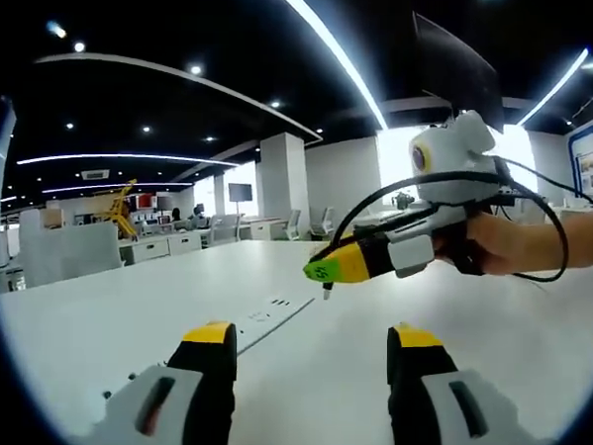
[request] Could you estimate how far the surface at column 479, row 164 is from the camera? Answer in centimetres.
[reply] 10.9
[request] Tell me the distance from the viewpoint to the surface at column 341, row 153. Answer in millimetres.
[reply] 4763
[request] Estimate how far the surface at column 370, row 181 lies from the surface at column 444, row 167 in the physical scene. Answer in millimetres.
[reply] 4640
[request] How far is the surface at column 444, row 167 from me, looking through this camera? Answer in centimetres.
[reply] 13.0
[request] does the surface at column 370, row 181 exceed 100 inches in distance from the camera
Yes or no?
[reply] Yes
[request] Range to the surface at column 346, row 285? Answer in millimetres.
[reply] 300
